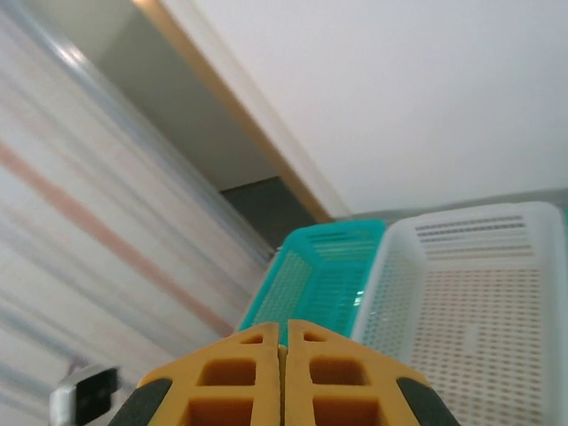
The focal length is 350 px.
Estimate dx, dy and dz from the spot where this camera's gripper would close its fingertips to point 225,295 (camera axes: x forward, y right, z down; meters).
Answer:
(0.878, -0.157, 0.200)

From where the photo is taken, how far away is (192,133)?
11.282 feet

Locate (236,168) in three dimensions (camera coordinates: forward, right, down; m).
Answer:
(3.599, -0.467, -0.439)

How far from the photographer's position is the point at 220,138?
10.877 feet

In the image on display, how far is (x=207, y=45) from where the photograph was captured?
2.214 feet

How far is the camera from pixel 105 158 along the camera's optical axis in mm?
788

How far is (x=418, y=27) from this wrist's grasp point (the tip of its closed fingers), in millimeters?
529

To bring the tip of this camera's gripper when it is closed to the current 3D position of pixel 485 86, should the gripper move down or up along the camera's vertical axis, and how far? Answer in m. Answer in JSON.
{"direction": "up", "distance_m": 0.217}

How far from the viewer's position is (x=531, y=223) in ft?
1.679

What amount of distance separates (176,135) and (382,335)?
11.168 ft

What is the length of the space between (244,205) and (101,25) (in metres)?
1.949

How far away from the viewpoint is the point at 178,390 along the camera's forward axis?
6.0cm

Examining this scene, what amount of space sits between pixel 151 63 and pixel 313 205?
2637mm

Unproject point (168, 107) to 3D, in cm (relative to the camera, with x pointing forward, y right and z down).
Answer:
(328.5, -107.2, -97.2)

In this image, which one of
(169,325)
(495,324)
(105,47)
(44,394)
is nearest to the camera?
(495,324)

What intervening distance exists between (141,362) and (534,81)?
90.6 cm

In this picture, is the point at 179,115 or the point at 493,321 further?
the point at 179,115

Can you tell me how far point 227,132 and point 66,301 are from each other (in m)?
2.664

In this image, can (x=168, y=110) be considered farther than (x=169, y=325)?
Yes

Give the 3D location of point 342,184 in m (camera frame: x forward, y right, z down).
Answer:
(0.819, 0.141, -0.063)

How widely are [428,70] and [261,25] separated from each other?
28.8cm

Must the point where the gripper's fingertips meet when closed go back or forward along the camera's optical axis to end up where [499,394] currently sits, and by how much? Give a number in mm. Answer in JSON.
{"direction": "forward", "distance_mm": 360}

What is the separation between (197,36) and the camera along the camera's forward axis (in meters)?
0.668

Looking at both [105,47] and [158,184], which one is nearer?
[158,184]

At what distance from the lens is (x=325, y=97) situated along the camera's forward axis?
2.138ft

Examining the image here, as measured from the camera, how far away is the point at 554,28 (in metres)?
0.426

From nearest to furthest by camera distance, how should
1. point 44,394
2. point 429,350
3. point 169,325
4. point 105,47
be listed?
point 429,350
point 44,394
point 169,325
point 105,47
